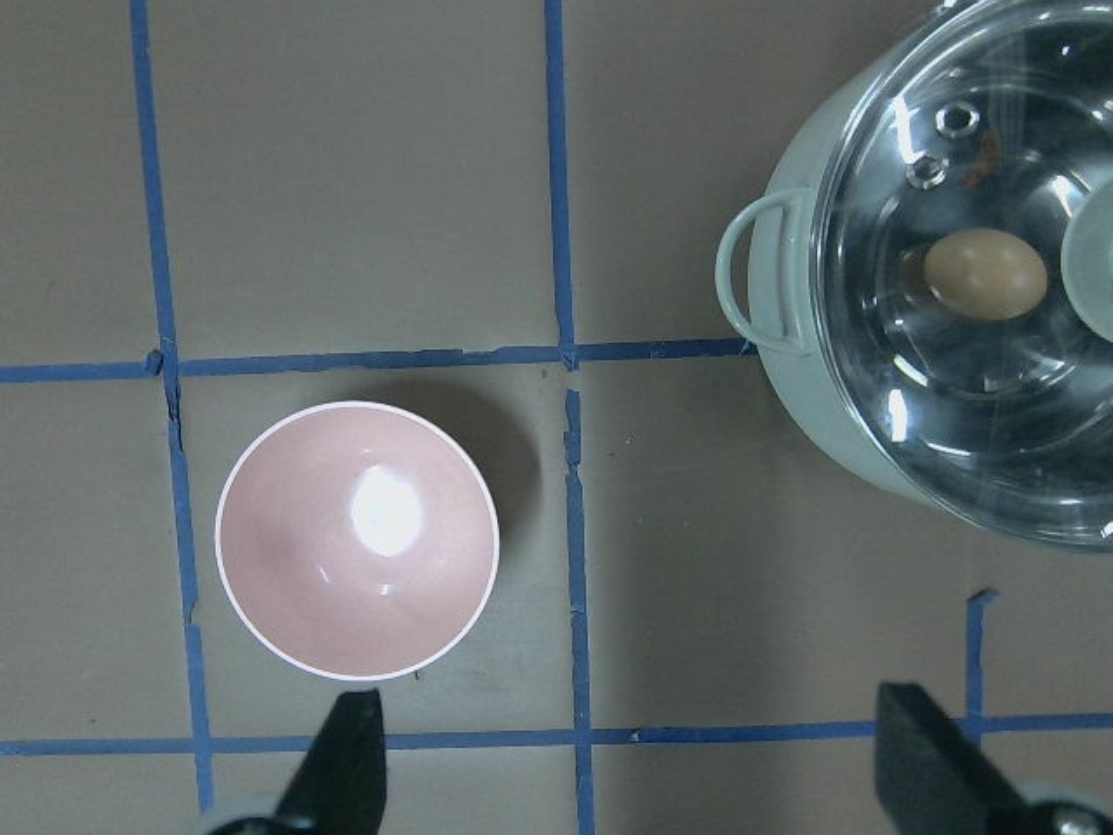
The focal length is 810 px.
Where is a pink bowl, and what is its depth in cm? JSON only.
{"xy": [357, 526], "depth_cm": 47.9}
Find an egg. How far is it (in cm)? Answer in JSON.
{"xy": [986, 277], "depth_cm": 38.1}
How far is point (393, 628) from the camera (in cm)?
45.6
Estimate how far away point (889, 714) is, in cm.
14.0
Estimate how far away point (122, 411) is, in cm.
48.4
